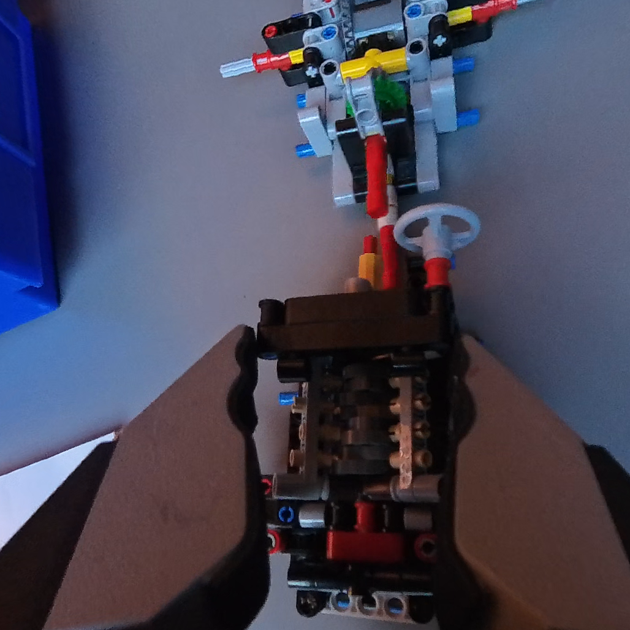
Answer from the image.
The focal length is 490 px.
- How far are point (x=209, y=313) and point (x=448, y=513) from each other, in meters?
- 0.158 meters
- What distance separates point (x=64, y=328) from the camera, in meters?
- 0.242 meters
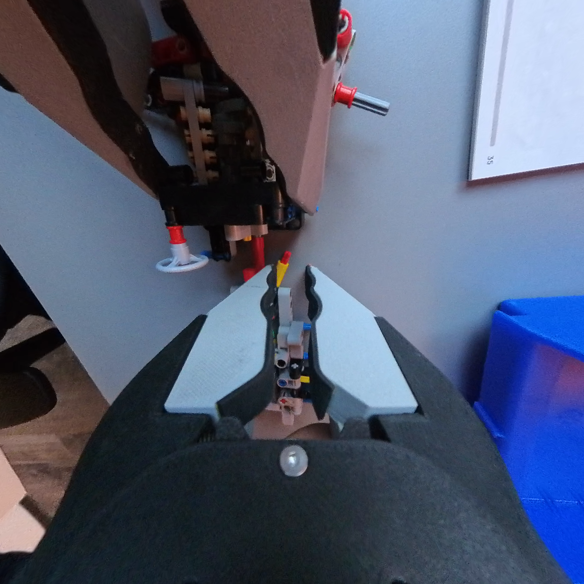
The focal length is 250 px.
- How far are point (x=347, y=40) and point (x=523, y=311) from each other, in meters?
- 0.150 meters
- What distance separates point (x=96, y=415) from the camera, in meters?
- 1.360 meters
